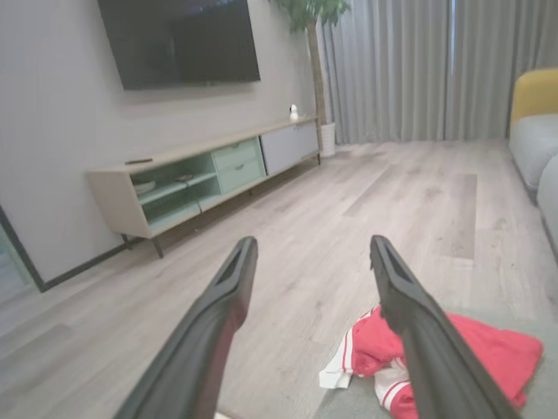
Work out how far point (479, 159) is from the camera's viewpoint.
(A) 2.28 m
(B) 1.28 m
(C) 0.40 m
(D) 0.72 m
A
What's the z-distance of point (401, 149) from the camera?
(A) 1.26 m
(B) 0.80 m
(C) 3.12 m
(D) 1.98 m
C
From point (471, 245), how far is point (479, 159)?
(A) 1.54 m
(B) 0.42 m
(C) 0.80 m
A
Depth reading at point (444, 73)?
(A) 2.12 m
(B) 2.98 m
B
